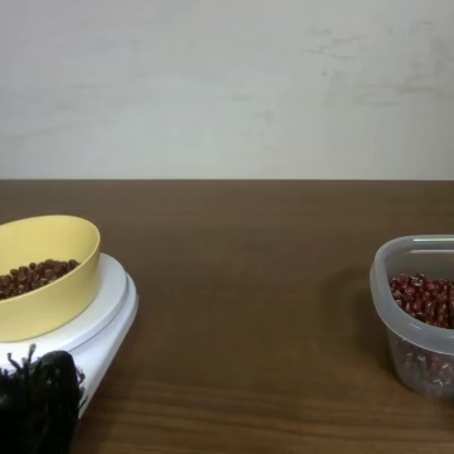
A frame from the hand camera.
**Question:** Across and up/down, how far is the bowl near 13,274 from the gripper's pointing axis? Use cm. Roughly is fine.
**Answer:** left 23, down 11

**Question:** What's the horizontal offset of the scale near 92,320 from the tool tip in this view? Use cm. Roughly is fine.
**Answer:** left 14

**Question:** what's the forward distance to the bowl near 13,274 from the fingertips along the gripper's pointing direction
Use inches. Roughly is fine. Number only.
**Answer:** 9

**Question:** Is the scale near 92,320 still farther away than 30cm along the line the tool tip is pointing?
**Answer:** no

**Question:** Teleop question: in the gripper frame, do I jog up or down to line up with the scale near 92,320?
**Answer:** down

